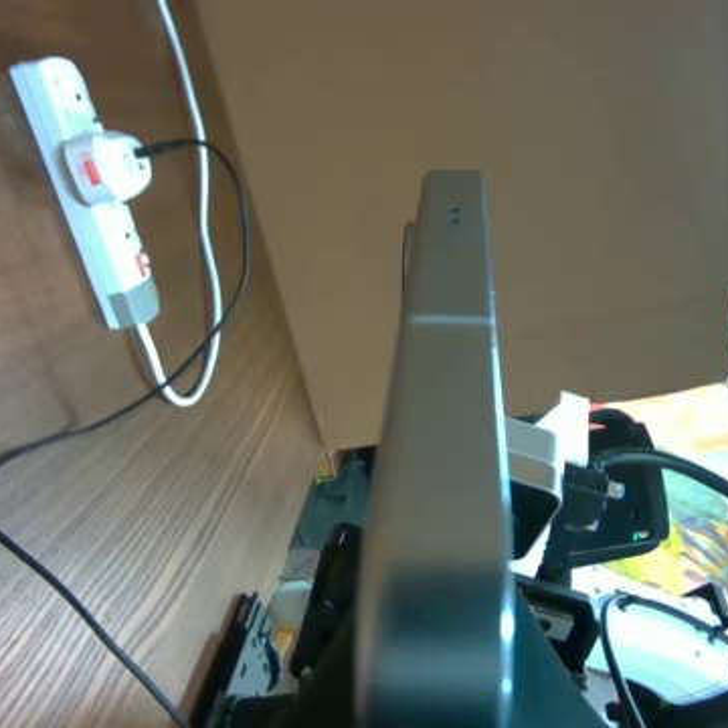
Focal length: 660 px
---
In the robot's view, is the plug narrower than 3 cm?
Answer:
No.
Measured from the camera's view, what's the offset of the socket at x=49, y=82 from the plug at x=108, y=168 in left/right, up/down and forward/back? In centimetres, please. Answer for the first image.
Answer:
Left: 3.7 cm, then up: 5.9 cm, then back: 1.0 cm.
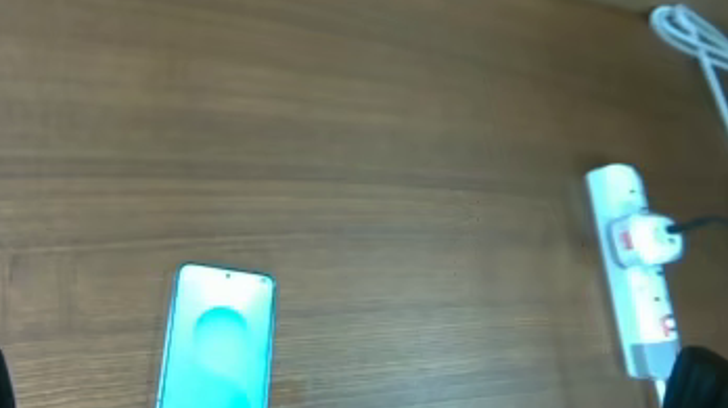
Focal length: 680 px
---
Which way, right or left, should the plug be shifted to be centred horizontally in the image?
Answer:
Left.
